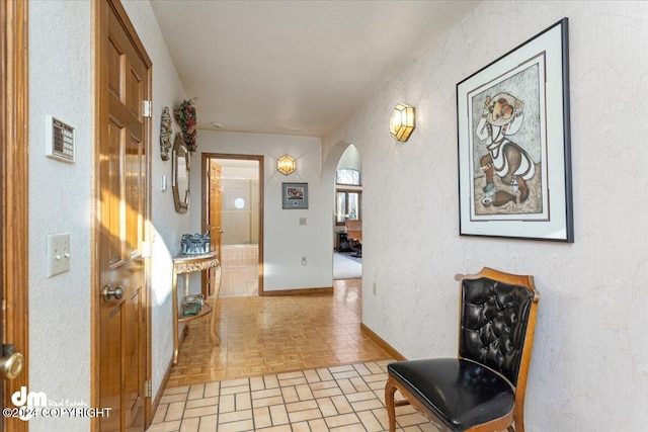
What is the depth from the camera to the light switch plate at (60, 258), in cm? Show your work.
Edge pixels: (58, 233), (59, 274)
Physical size across the view ≈ 11.3 cm
Size in the image = √((59 - 58)² + (274 - 233)²) = 41 px
Focal length ≈ 320 px
Depth = focal length · physical size / size in the image = 320 · 11.3 / 41 = 88.2 cm
